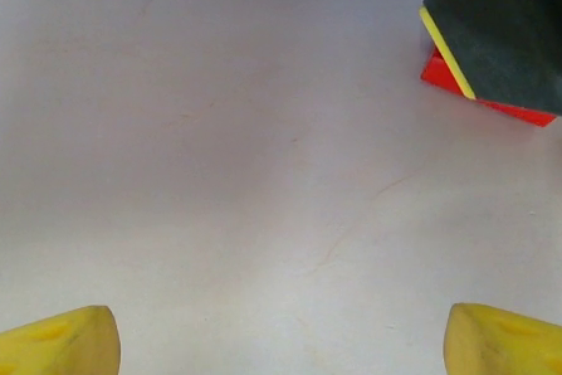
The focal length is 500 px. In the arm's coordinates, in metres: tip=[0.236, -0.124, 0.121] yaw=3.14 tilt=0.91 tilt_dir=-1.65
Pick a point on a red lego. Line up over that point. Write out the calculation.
Red lego: pixel (436, 72)
Going straight down, the gripper lands at: (255, 359)
Offset right in the image ≈ 0.085 m
Offset up in the image ≈ 0.124 m
Image right, in the arm's axes = (cos(yaw), sin(yaw)) = (cos(3.14), sin(3.14)) = (-1.000, 0.002)
Image up, in the arm's axes = (-sin(yaw), cos(yaw)) = (-0.002, -1.000)
Move = offset right × image right + offset up × image up = 0.085 × (-1.000, 0.002) + 0.124 × (-0.002, -1.000) = (-0.085, -0.124) m
Target = tip + move = (0.236, -0.124) + (-0.085, -0.124) = (0.151, -0.248) m
Length of the move = √((-0.085)² + (-0.124)²) = 0.150 m
Already lined up (within 0.02 m)? 0.150 ≥ 0.02, so no
